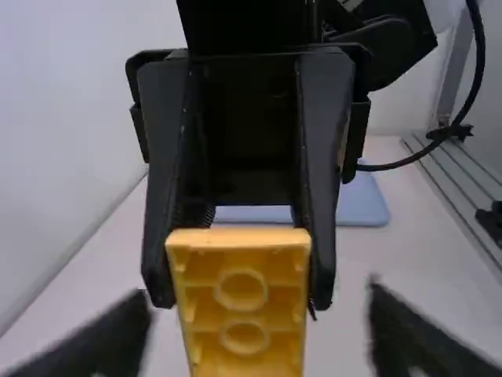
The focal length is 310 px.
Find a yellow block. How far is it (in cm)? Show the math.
Location: (239, 309)
Opposite edges: (177, 301), (307, 301)
Size in pixels = 307 - 177 = 130 px
Actual size ~ 3.0 cm
Depth = focal length * actual size / size in pixels = 310 * 3.0 / 130 = 7.2 cm
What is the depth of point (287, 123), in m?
0.125
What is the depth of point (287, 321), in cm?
7.3
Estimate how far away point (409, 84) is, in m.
0.841
